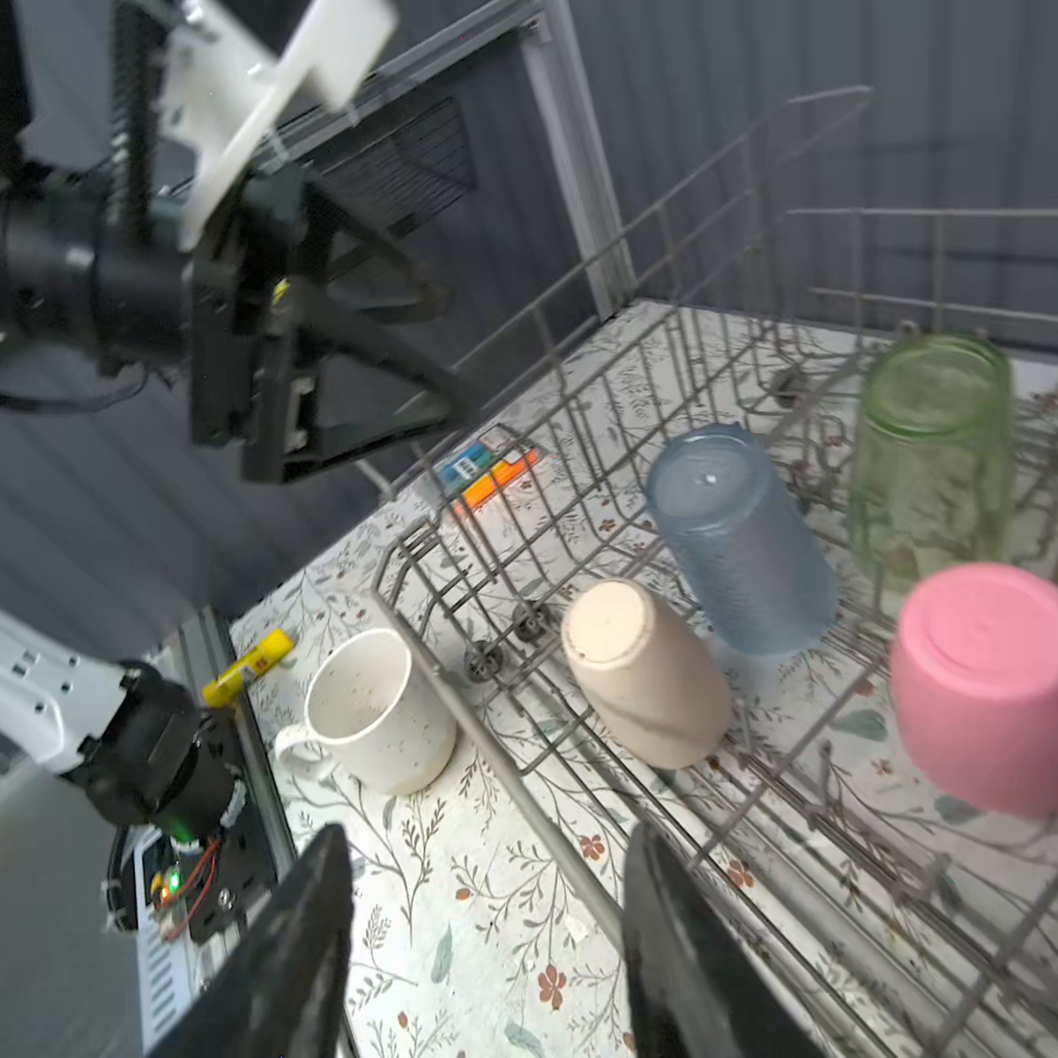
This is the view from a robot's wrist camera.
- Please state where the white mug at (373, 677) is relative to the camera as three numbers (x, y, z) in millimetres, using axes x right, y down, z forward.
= [-93, 125, 489]
